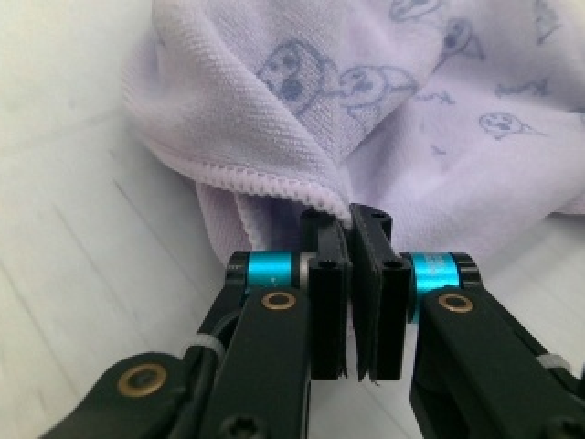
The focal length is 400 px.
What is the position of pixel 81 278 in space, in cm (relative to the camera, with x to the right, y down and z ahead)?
(-6.1, 1.7, 11.6)

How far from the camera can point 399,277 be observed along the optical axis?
0.248 ft

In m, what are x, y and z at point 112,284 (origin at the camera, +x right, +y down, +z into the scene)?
(-0.052, 0.019, 0.117)

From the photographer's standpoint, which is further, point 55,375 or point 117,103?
point 117,103

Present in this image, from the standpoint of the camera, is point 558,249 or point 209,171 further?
point 558,249

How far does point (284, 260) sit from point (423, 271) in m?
0.029

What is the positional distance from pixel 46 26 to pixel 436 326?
0.203 metres

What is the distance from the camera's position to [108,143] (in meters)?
0.146

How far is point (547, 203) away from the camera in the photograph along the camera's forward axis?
0.487 ft

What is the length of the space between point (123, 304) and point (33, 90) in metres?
0.099

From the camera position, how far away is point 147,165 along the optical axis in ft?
0.471

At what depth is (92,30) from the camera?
18.3cm

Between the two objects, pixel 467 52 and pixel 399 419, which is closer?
pixel 399 419

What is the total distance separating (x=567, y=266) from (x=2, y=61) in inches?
9.36

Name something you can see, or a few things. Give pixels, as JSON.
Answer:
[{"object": "towel", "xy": [428, 101]}]

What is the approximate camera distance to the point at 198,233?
13.2 centimetres

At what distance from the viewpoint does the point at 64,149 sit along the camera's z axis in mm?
142

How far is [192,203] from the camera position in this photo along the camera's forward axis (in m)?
0.138
